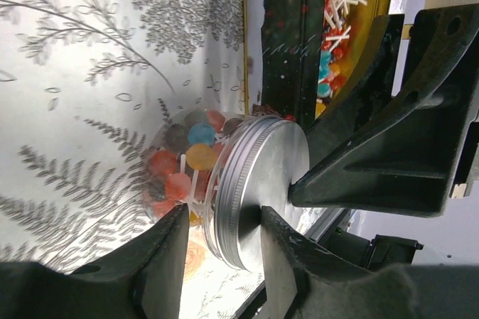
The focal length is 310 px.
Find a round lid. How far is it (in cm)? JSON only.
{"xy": [268, 161], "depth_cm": 14.1}
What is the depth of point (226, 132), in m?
0.15
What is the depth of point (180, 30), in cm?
16.7
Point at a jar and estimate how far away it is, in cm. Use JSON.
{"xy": [228, 159], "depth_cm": 13.5}
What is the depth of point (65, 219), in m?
0.14
